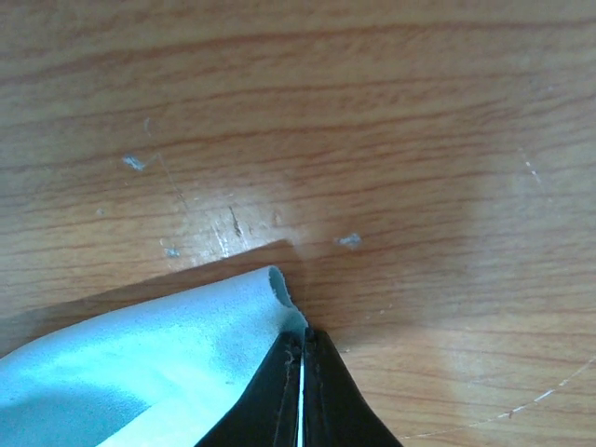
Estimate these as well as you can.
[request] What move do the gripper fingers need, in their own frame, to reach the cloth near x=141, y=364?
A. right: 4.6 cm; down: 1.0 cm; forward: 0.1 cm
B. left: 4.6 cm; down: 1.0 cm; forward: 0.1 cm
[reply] B
